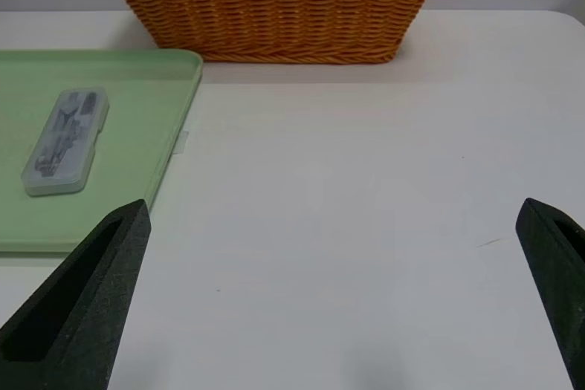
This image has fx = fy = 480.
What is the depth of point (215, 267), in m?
0.26
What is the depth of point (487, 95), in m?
0.40
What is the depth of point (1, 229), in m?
0.28
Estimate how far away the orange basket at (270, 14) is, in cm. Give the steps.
True span ≈ 24.3 cm
Edges: (134, 14), (416, 14)
Span in the image = 416 − 134 = 282 px
Depth = focal length × true span ÷ span in the image = 480 × 24.3 ÷ 282 = 41.4 cm
